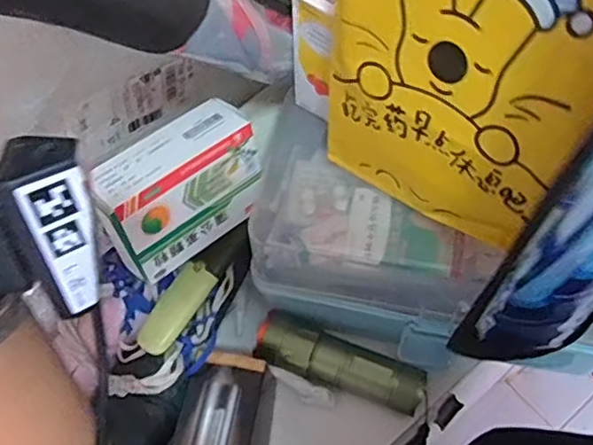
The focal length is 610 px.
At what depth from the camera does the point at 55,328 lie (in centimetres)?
54.5

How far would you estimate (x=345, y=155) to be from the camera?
494 millimetres

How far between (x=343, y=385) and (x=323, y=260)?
0.412ft

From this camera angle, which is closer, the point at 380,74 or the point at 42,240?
the point at 42,240

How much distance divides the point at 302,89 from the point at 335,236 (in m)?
0.13

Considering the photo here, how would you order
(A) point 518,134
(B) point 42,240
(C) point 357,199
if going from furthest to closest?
(C) point 357,199, (A) point 518,134, (B) point 42,240

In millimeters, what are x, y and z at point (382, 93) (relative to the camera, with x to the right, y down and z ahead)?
(57, -85, 405)

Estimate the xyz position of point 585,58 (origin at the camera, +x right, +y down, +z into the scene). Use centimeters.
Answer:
(14.5, -8.2, 30.7)

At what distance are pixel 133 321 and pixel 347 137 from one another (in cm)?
25.5

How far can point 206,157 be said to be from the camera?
494 mm

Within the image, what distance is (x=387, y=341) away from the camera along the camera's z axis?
57.3 cm

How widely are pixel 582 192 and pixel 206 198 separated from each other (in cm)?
31.3

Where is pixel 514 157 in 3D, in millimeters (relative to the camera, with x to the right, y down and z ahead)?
(131, -39, 367)

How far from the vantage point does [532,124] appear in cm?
34.7

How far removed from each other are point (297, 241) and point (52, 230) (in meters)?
0.31

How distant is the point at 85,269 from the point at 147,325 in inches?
12.42

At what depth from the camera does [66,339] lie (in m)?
0.54

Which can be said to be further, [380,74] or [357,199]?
[357,199]

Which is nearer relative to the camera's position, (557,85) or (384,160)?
(557,85)

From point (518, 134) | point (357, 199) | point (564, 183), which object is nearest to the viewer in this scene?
point (564, 183)

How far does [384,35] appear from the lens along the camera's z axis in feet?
1.24

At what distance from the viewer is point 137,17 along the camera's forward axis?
1.075ft

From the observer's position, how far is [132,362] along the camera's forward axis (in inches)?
21.29
